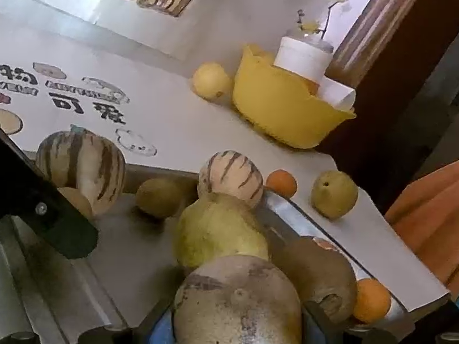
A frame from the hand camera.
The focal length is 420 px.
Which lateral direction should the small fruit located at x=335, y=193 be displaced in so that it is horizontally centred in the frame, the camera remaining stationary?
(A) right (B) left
B

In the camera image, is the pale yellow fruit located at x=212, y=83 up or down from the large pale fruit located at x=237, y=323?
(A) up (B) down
A

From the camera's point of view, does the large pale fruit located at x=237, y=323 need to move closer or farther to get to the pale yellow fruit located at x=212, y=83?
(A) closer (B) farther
B

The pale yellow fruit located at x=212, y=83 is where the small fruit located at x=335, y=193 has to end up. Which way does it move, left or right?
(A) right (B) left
B

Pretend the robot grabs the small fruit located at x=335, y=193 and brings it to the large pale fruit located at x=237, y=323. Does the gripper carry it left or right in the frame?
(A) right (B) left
B

